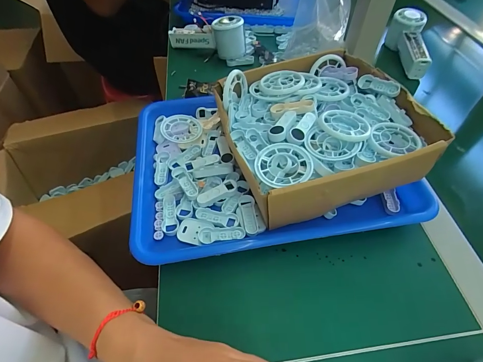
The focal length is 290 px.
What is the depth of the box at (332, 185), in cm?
35.0
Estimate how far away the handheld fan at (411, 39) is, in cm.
53.7
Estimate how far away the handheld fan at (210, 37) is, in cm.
55.1
